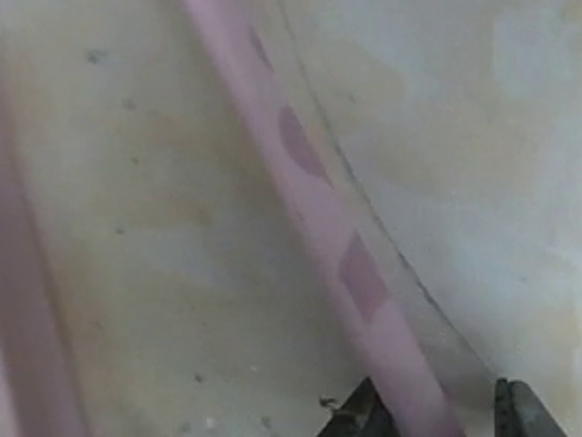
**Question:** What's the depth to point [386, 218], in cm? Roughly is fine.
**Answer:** ~15 centimeters

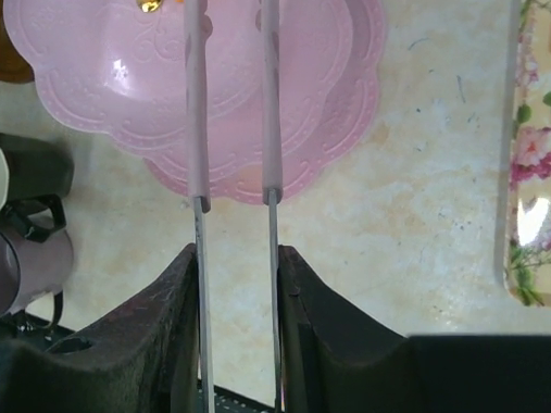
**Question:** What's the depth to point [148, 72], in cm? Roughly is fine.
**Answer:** ~24 centimeters

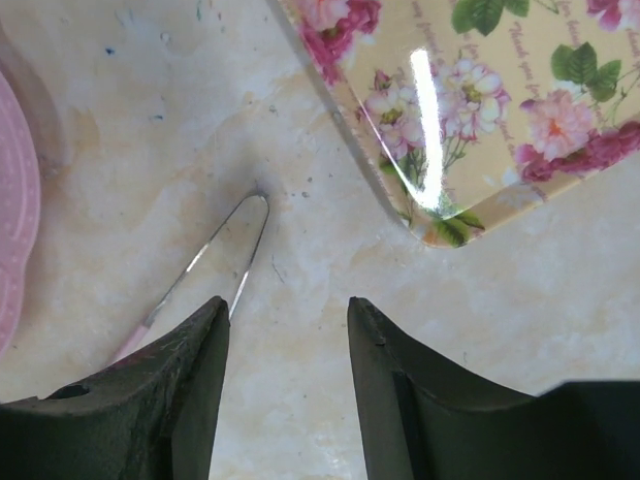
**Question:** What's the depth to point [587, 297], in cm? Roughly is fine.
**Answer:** ~25 centimeters

